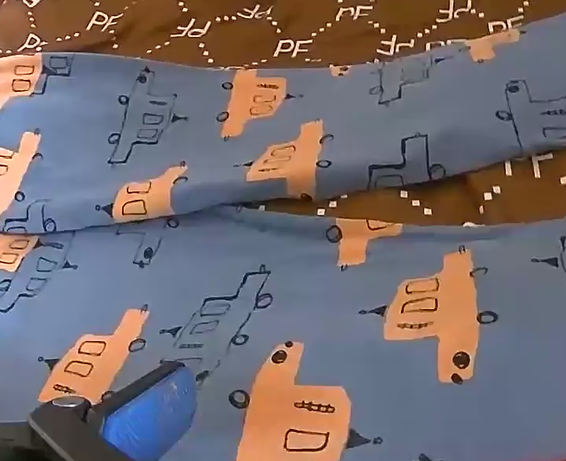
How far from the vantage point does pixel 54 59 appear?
449mm

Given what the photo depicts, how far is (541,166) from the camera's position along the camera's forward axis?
1.002 ft

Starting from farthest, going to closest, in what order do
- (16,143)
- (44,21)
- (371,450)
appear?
1. (44,21)
2. (16,143)
3. (371,450)

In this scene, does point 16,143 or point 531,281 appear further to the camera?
point 16,143

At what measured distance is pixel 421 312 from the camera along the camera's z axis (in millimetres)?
246

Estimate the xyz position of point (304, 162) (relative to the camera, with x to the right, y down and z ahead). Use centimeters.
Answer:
(1.2, -4.0, 34.3)

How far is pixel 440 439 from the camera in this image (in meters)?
0.18

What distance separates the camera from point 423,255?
29.3 centimetres

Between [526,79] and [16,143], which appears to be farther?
[16,143]

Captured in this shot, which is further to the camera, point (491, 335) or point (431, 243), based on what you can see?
point (431, 243)

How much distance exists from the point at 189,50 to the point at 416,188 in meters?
0.28

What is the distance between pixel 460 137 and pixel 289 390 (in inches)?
7.07

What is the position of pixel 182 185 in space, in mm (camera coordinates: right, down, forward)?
(-62, -27, 355)

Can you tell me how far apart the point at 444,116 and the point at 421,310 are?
0.14 metres

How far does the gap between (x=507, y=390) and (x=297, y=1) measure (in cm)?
46.3

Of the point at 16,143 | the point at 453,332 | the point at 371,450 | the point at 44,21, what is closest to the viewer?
the point at 371,450

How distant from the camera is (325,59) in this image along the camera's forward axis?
504 mm

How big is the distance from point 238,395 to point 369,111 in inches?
8.55

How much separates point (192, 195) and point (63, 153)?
139mm

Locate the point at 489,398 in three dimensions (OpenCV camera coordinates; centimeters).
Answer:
(7.1, 6.0, 19.0)

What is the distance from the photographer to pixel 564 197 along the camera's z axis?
0.29m

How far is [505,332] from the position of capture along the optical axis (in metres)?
0.21

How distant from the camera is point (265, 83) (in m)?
0.45
